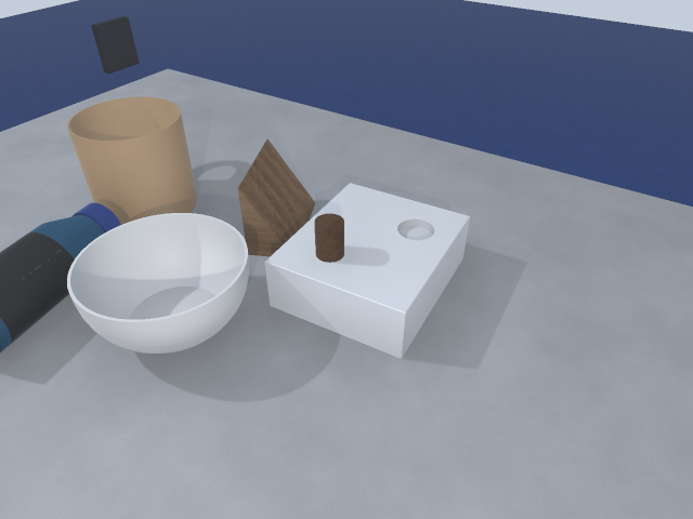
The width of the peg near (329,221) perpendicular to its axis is 17 mm.
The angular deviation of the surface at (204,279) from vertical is 45°.
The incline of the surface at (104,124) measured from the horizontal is 90°.
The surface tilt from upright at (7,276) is 61°.
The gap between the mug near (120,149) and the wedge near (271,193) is 57 mm.
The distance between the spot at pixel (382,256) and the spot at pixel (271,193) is 104 mm.
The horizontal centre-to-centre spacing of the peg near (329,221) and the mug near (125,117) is 181 mm.
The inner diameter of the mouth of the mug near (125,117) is 73 mm.
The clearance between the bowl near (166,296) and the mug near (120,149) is 55 mm.
